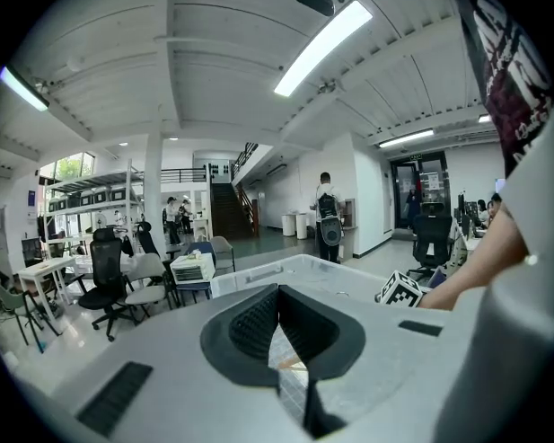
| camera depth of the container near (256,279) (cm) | 52 |
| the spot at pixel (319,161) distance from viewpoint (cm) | 323 |
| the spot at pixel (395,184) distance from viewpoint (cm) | 360 |
